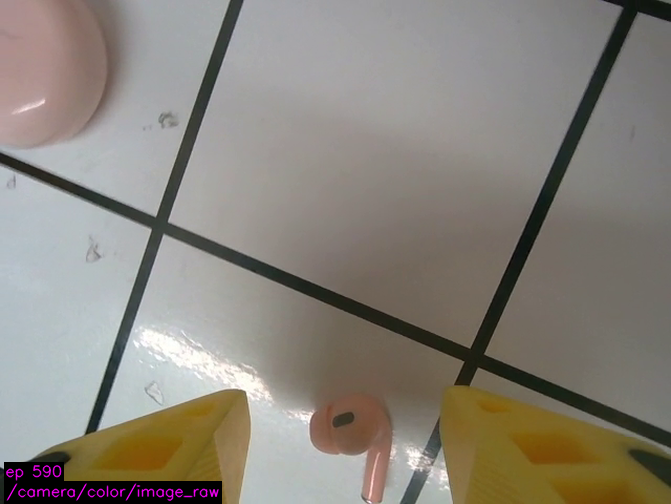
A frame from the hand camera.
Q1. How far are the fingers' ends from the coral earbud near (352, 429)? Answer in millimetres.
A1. 33 millimeters.

